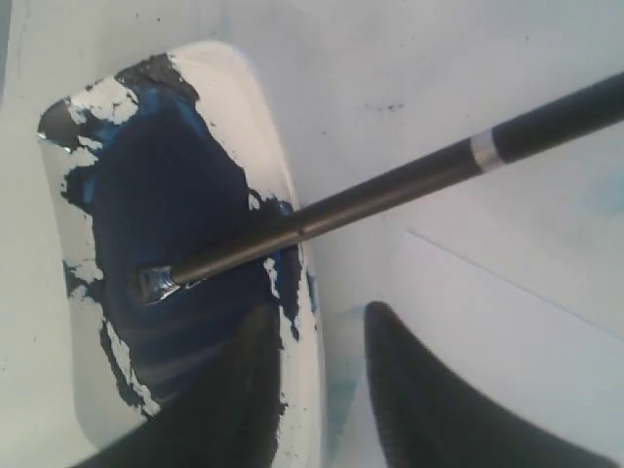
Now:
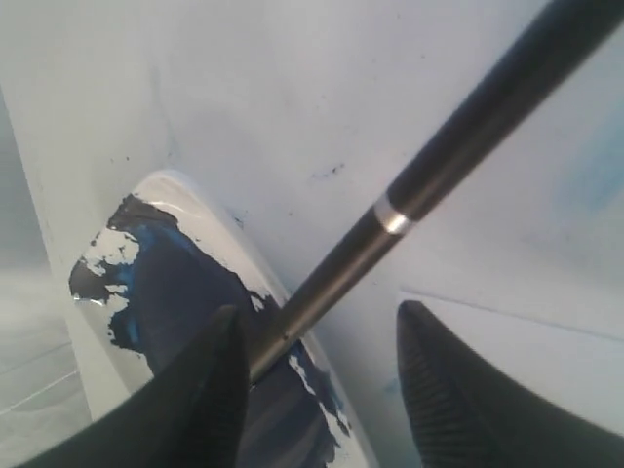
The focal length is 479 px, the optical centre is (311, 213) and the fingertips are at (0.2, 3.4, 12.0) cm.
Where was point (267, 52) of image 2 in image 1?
out of view
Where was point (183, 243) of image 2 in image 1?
[194, 122]
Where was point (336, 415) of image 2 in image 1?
[293, 321]
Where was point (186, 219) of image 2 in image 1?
[211, 101]
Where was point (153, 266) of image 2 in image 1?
[144, 134]
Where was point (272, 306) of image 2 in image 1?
[273, 211]
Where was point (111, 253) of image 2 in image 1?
[101, 106]
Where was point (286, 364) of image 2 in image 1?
[259, 264]
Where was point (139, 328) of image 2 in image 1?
[97, 190]
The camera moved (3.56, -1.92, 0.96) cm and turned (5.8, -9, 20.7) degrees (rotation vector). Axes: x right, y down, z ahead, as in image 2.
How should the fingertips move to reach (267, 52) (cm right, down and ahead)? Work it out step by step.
Match in image 1: out of view, so can't triangulate
Depth ~ 16.7 cm
Right of the camera = (x - centre x) * depth / focal length = (267 - 311) * 16.7 / 479 = -1.5 cm
Down from the camera = (y - centre y) * depth / focal length = (52 - 213) * 16.7 / 479 = -5.6 cm
Offset = (right, down, depth) - fingertips = (-1.5, -5.6, 16.7) - (0.2, 3.4, 12.0) = (-1.7, -9.0, 4.7) cm
Would the fingertips close on that exact spot? no
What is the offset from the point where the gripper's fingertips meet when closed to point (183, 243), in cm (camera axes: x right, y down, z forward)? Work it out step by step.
Match in image 1: (194, 122)
Lens distortion: small
Without the rotation = (194, 122) rotated by (-5.8, 9, -20.7) degrees = (256, 204)
Parallax in x = 256 - 183 = 73 px
Pixels from centre = 256 - 311 = -55 px
Depth = (focal length * move right - pixels from centre * move ahead) / parallax = (479 * 3.56 - (-55) * 0.96) / 73 = (1705.24 - (-52.8)) / 73 = 1758.04 / 73 = 24.1 cm
Right of the camera = (x - centre x) * depth / focal length = (183 - 311) * 24.1 / 479 = -6.4 cm
Down from the camera = (y - centre y) * depth / focal length = (243 - 213) * 24.1 / 479 = 1.5 cm
Offset = (right, down, depth) - fingertips = (-6.4, 1.5, 24.1) - (0.2, 3.4, 12.0) = (-6.6, -1.9, 12.1) cm
Would the fingertips close on that exact spot? no
